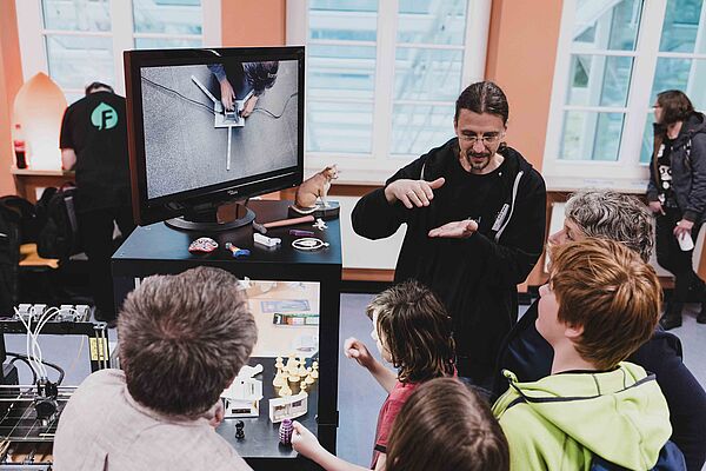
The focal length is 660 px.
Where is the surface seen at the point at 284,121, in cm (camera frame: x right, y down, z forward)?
(-23, -38, 221)

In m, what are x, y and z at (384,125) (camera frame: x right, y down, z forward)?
(0.20, -0.72, 4.31)

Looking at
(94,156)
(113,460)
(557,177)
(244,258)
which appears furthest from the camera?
(557,177)

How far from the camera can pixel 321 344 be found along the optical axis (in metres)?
2.00

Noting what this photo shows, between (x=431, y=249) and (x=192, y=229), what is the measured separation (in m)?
0.75

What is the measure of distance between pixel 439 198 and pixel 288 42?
2379 mm

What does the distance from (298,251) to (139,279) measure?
475mm

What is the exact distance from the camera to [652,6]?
4152 mm

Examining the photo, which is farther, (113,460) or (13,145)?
(13,145)

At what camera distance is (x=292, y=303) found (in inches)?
89.0

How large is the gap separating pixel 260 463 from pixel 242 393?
0.29 metres

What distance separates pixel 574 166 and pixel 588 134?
30 cm

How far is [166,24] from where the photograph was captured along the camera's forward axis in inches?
163

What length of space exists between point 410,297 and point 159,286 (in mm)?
798

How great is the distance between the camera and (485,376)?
208 cm

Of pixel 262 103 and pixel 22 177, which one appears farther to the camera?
pixel 22 177

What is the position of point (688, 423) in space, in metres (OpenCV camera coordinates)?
(0.72, 0.40, 1.42)

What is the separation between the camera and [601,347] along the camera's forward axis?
3.96 ft

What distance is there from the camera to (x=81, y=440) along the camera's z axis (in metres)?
1.12

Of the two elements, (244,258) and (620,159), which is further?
(620,159)

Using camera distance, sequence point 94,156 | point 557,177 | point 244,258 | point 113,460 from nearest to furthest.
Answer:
point 113,460, point 244,258, point 94,156, point 557,177

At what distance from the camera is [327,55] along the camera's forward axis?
4.20 metres

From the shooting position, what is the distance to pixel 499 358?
170 cm
